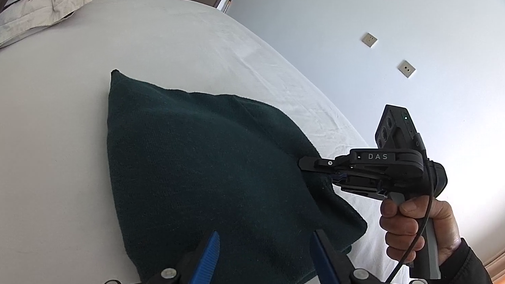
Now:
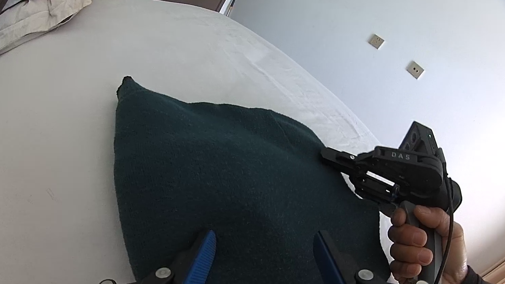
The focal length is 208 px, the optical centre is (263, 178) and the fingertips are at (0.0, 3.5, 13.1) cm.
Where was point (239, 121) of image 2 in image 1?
[206, 106]
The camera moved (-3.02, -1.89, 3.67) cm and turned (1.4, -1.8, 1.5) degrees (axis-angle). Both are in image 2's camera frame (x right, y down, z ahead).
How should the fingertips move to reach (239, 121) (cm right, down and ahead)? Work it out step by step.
Same point in image 1: (206, 106)
Lens distortion: too large to triangulate
Depth ≈ 22.7 cm
Right of the camera ≈ -2.8 cm
Down from the camera ≈ -6.4 cm
Offset = (right, down, depth) - fingertips = (-2.8, -6.4, 22.7) - (0.0, 3.5, 13.1) = (-2.8, -9.9, 9.6) cm
Is that point where the fingertips would close? no
